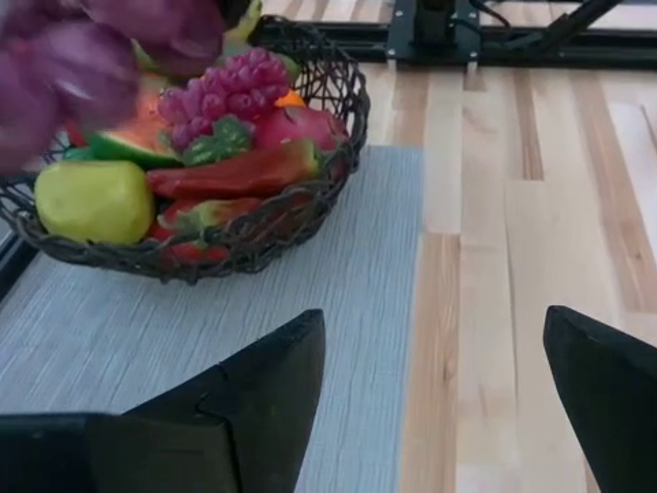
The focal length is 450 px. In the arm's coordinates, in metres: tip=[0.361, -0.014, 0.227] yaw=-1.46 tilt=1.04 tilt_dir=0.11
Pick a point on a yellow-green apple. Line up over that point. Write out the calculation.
Yellow-green apple: at (93, 201)
Spot straight below the gripper: below the image
Offset right in the image ≈ -0.220 m
Offset up in the image ≈ 0.165 m
Image right, in the arm's axes = (cos(yaw), sin(yaw)) = (cos(-1.46), sin(-1.46)) = (0.111, -0.994)
Image up, in the arm's axes = (-sin(yaw), cos(yaw)) = (0.994, 0.111)
Move = offset right × image right + offset up × image up = -0.220 × (0.111, -0.994) + 0.165 × (0.994, 0.111) = (0.140, 0.237) m
Goal = tip + move = (0.361, -0.014) + (0.140, 0.237) = (0.501, 0.223) m
Distance to move = √(0.140² + 0.237²) = 0.275 m
Already lined up (within 0.02 m)? 0.275 ≥ 0.02, so no
